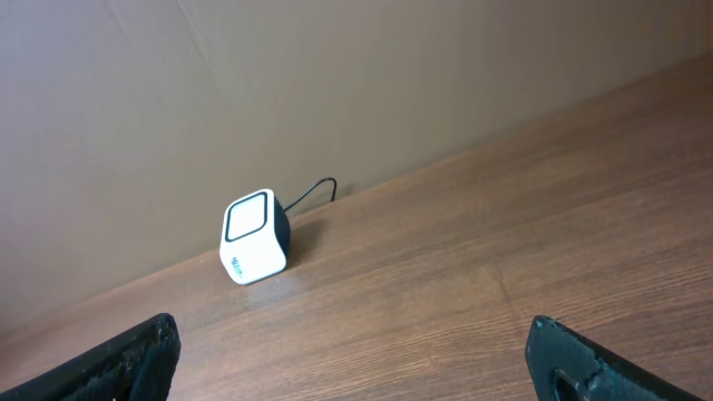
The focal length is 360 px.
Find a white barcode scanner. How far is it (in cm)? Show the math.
Position in the image: (256, 223)
Opposite edges: (219, 251), (289, 223)
Size in pixels = sqrt((289 - 219)^2 + (251 - 223)^2) = 75 px
True size ≈ 10.8 cm
Distance from the camera = focal length * true size / size in pixels = 360 * 10.8 / 75 = 51.8 cm
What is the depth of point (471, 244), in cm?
39.2
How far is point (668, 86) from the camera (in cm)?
49.9
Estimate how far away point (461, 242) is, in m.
0.403
